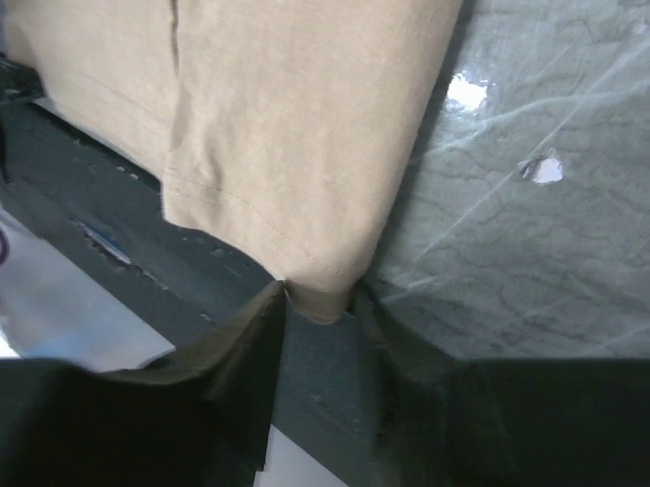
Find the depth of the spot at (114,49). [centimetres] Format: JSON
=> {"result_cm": 16.9}
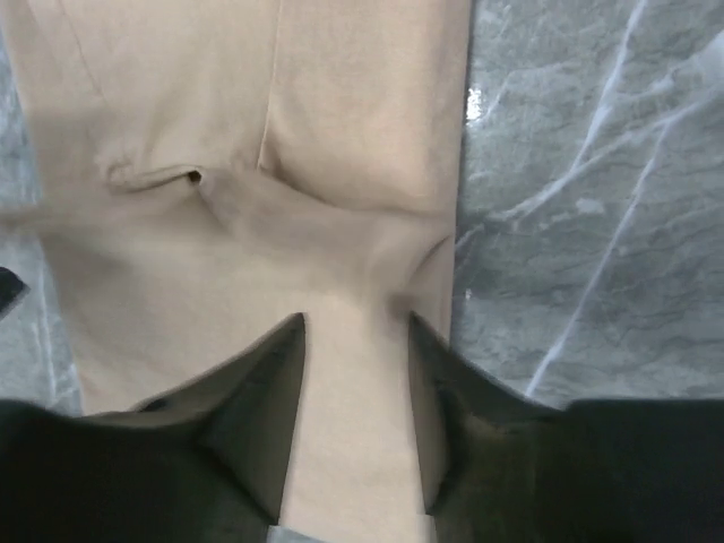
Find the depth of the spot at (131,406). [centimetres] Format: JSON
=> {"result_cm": 28.3}
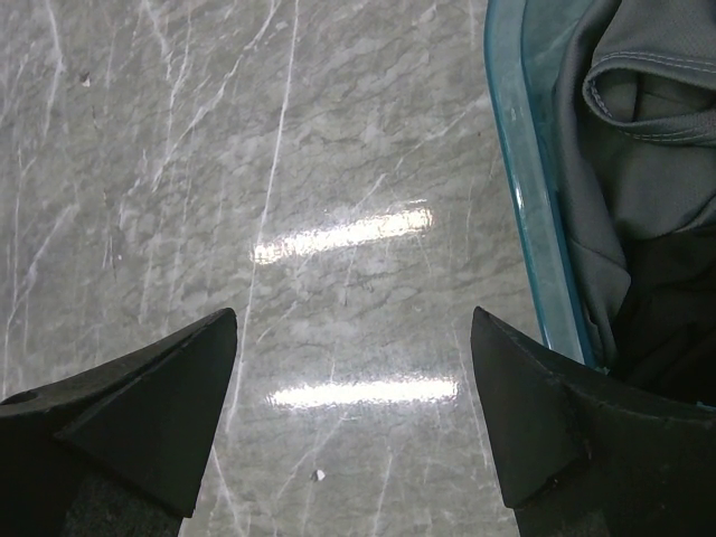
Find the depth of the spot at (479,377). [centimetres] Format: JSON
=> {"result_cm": 13.6}
